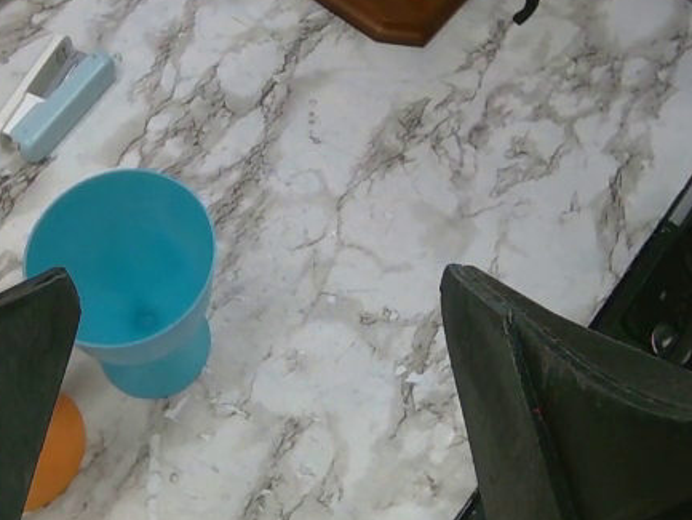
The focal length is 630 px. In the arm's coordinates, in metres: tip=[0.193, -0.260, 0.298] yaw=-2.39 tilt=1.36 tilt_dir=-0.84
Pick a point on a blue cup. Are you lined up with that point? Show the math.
Blue cup: pixel (128, 232)
Where the gripper would land if lowered straight down: (234, 438)
Error right in the image ≈ -0.058 m
Error up in the image ≈ 0.082 m
Image right, in the arm's axes = (cos(yaw), sin(yaw)) = (cos(-2.39), sin(-2.39)) = (-0.731, -0.683)
Image up, in the arm's axes = (-sin(yaw), cos(yaw)) = (0.683, -0.731)
Move = error right × image right + error up × image up = -0.058 × (-0.731, -0.683) + 0.082 × (0.683, -0.731) = (0.098, -0.020) m
New position = tip + move = (0.193, -0.260) + (0.098, -0.020) = (0.291, -0.280) m
Distance to move = √(0.098² + (-0.020)²) = 0.100 m
Lined up (within 0.02 m)? 0.100 ≥ 0.02, so no
